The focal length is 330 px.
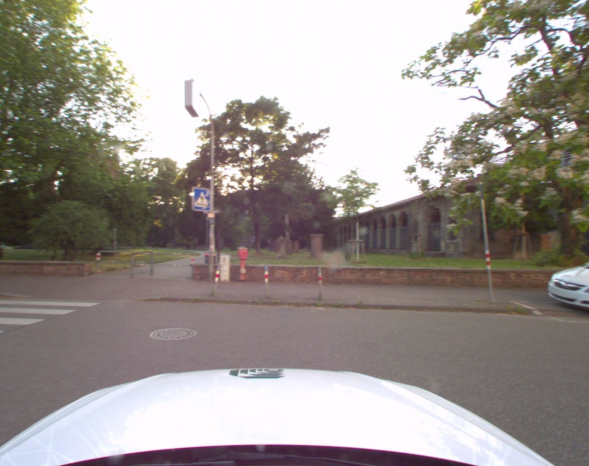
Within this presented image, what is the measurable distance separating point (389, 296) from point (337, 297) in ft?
5.27

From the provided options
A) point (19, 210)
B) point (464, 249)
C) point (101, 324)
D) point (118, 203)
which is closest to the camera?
point (101, 324)

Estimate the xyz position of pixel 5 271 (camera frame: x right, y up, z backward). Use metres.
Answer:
(-11.76, -1.55, -12.07)

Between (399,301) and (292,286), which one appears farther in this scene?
(292,286)

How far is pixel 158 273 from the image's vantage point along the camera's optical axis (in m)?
14.1

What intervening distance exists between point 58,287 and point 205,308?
6259 mm

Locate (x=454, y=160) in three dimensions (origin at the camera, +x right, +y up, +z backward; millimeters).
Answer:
(4844, 2183, -11091)

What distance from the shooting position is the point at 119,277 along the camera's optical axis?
12.4 m

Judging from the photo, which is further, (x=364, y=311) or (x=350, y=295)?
(x=350, y=295)

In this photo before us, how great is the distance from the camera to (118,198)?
2248cm

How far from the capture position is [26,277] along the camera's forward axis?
11735mm

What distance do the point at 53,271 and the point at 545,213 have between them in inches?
1063

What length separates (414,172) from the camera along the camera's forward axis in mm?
11781

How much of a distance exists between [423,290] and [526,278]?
12.8 feet

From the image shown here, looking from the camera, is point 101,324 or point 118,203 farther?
point 118,203

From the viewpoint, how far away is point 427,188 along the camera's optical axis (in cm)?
1201

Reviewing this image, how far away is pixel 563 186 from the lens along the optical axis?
887cm

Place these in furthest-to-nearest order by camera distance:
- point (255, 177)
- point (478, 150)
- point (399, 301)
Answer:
point (255, 177), point (478, 150), point (399, 301)

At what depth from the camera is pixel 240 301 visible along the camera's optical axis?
8.88 meters

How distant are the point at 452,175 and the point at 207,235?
46879mm

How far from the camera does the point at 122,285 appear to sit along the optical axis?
36.0 ft

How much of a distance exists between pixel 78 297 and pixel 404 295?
973 cm

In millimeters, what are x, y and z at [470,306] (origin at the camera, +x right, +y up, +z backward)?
(4420, -1871, -9153)
